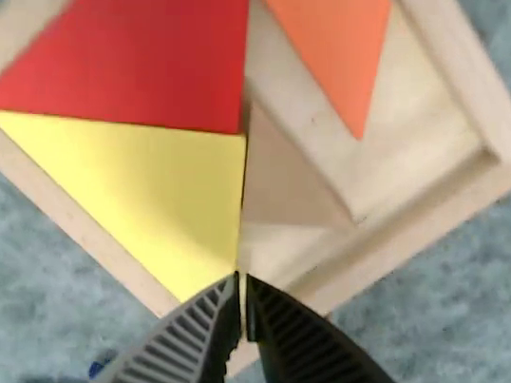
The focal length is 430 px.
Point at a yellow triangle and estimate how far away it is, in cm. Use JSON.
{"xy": [154, 189], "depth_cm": 11.7}
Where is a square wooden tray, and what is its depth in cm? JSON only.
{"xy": [477, 124], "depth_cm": 11.1}
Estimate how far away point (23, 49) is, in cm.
10.2
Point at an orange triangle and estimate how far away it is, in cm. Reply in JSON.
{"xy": [339, 47], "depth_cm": 10.0}
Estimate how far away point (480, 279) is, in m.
0.139
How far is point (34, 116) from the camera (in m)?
0.108
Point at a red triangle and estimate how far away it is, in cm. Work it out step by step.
Location: (136, 57)
Opposite edges: (26, 51), (242, 67)
Apparent span = sqrt((242 - 26)^2 + (67 - 51)^2) = 217 px
Real span: about 5.1 cm
Depth = focal length * real span / apparent span = 430 * 5.1 / 217 = 10.1 cm
